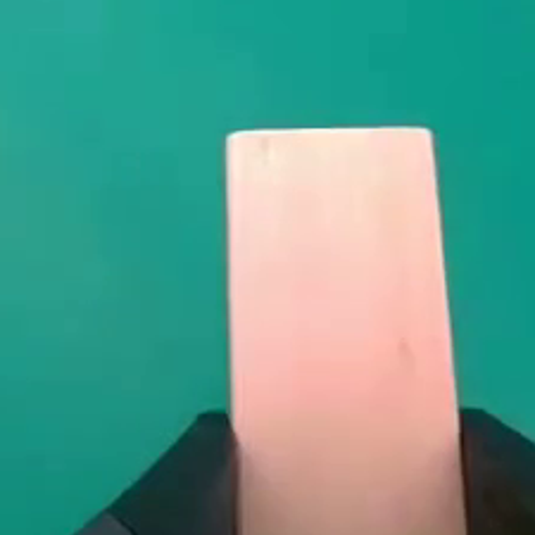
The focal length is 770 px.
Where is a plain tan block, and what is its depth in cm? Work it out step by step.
Location: (345, 424)
Edges: (232, 357), (451, 347)
Apparent size = √((451 - 232)² + (357 - 347)²) = 219 px
Real size ≈ 2.8 cm
Distance = focal length · real size / apparent size = 770 · 2.8 / 219 = 9.8 cm
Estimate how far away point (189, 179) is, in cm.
18.3
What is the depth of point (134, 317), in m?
0.176
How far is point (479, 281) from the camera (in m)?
0.174
